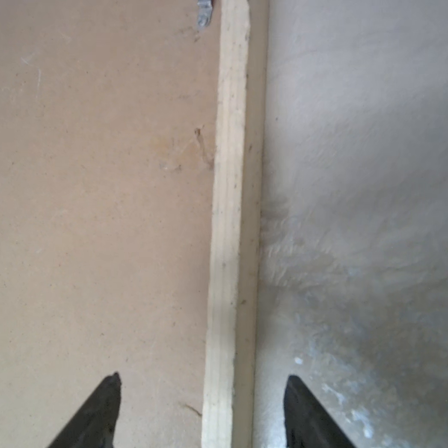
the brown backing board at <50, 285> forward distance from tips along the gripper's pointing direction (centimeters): 8.9
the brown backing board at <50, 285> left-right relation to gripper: left
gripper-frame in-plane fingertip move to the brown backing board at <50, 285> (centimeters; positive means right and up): (-9.4, -2.4)
